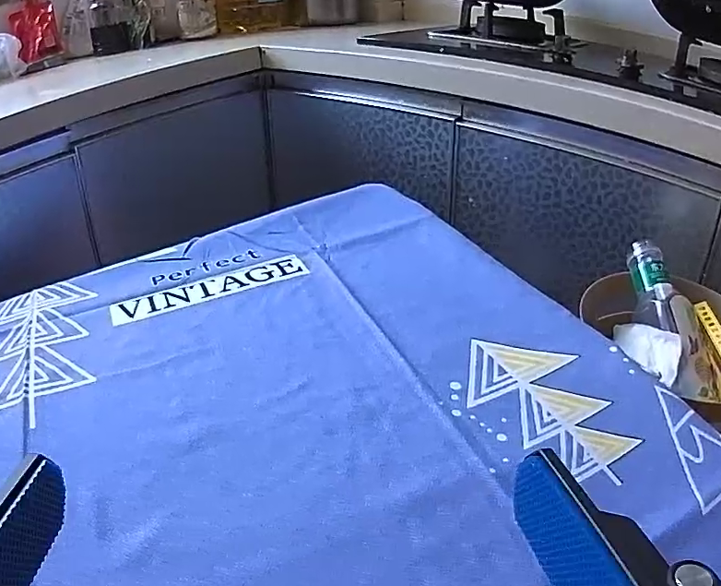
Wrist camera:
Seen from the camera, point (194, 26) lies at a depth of 102.9 centimeters.
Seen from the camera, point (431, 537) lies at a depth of 27.5 centimeters.
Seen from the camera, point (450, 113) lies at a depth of 75.7 centimeters.
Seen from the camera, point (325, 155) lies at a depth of 93.4 centimeters.
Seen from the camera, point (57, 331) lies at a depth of 41.1 centimeters.
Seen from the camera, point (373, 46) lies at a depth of 83.4 centimeters.
